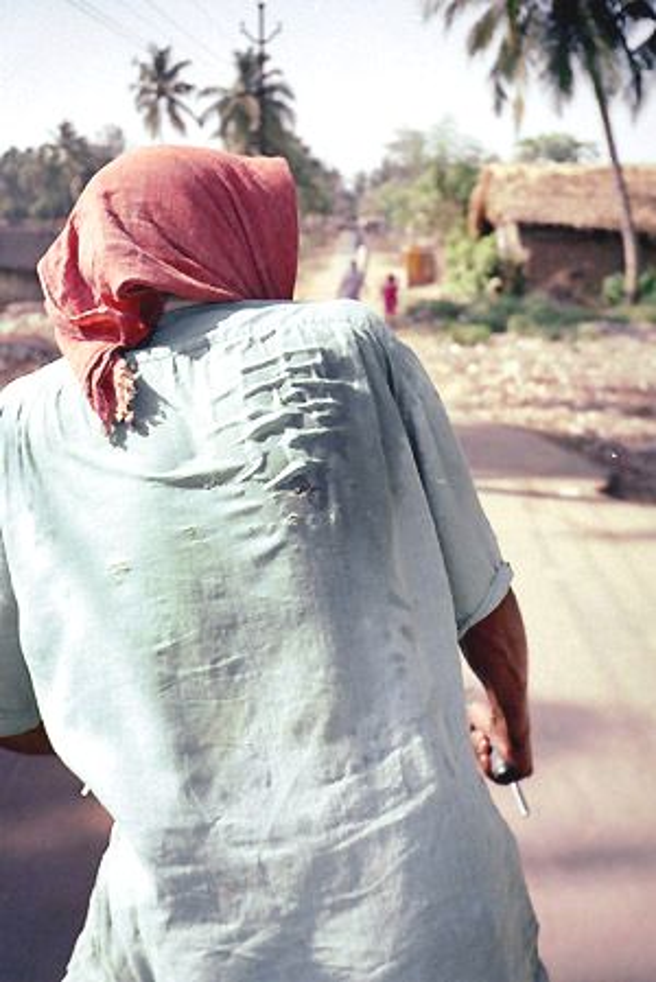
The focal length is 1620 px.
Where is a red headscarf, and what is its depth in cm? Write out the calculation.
Position in the image: (165, 250)
Edges: (55, 324), (287, 167)
Apparent size = √((287 − 55)² + (324 − 167)²) = 280 px
Actual size ≈ 26.0 cm
Distance = focal length × actual size ÷ apparent size = 1620 × 26.0 ÷ 280 = 150.4 cm
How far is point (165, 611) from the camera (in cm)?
145.6
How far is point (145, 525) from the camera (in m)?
1.460
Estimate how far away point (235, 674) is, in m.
1.449
